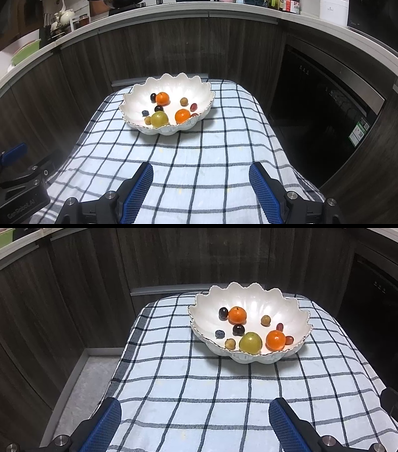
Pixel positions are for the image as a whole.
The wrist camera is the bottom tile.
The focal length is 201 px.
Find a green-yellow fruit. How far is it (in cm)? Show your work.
Location: (251, 342)
Edges: (240, 339), (262, 346)
Span in the image = √((262 - 240)² + (346 - 339)²) = 23 px
Physical span ≈ 4.7 cm
Depth = focal length × physical span / span in the image = 201 × 4.7 / 23 = 41.1 cm
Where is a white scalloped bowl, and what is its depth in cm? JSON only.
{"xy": [293, 315], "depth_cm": 45.7}
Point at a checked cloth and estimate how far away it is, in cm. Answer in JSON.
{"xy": [213, 410], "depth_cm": 32.5}
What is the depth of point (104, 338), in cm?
102.3
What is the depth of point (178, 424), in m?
0.307
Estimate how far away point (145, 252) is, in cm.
71.3
